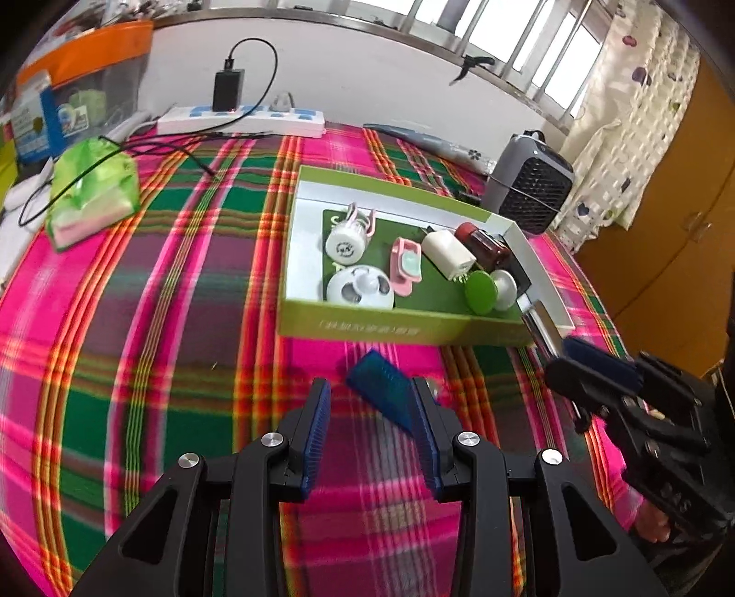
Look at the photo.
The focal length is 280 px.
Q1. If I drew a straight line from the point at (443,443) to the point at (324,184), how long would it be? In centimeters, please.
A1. Approximately 22.5 cm

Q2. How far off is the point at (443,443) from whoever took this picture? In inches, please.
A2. Approximately 2.9 in

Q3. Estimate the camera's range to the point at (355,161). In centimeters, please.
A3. Approximately 33.0 cm

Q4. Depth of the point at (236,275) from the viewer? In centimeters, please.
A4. Approximately 17.3 cm

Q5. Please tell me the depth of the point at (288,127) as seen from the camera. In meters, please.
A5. Approximately 0.324 m

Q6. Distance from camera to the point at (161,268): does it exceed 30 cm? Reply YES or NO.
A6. NO

